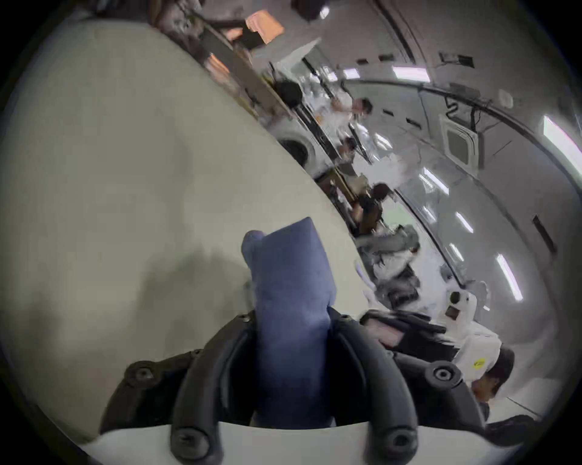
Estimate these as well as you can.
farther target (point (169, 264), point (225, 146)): point (225, 146)
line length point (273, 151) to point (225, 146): 17.5 inches
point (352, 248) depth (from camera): 45.8 inches
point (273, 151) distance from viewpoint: 30.4 inches
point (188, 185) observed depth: 8.5 inches
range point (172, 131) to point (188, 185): 5.1 inches
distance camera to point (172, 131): 8.9 inches
